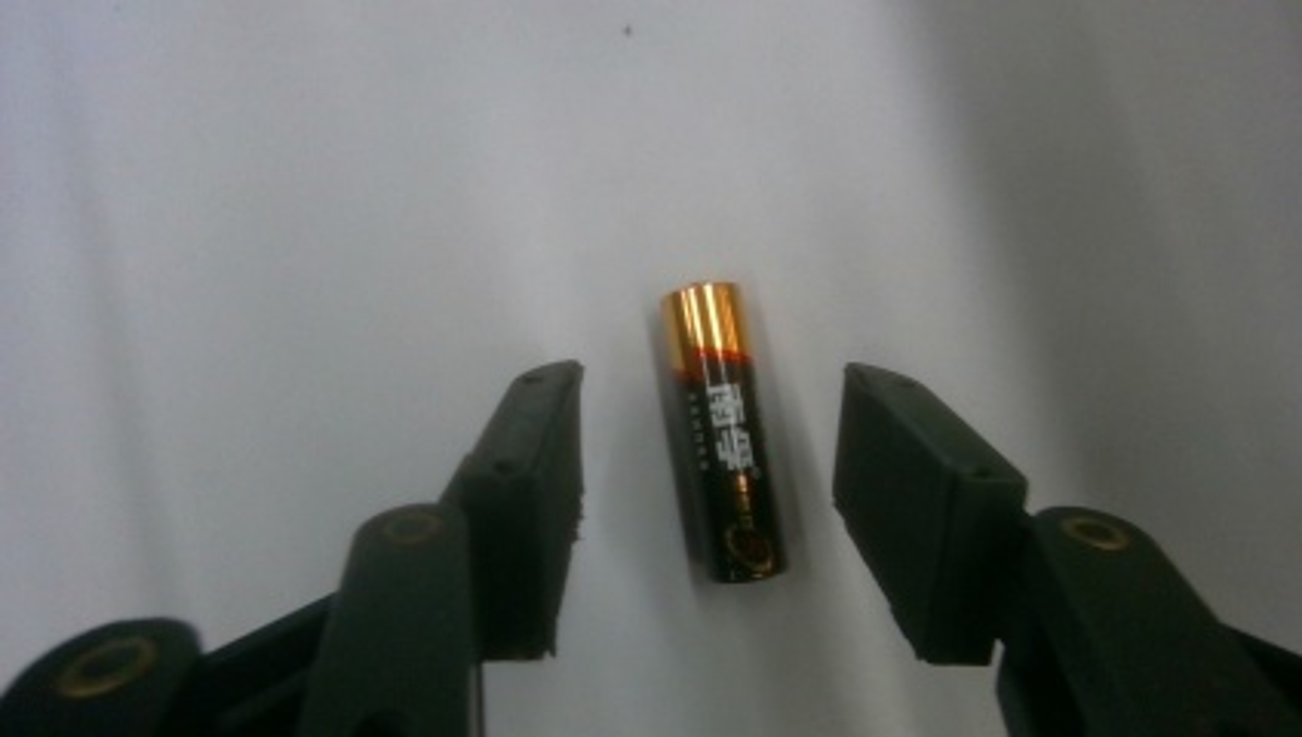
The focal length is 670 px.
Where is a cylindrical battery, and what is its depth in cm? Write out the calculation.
Pixel: (726, 474)
Endpoints: (693, 287), (742, 581)
Size in the image = √((742 - 693)² + (581 - 287)²) = 298 px
Physical size ≈ 4.8 cm
Depth = focal length · physical size / size in the image = 670 · 4.8 / 298 = 10.8 cm
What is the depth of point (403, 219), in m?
0.123
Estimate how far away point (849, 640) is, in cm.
11.7
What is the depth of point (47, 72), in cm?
12.4
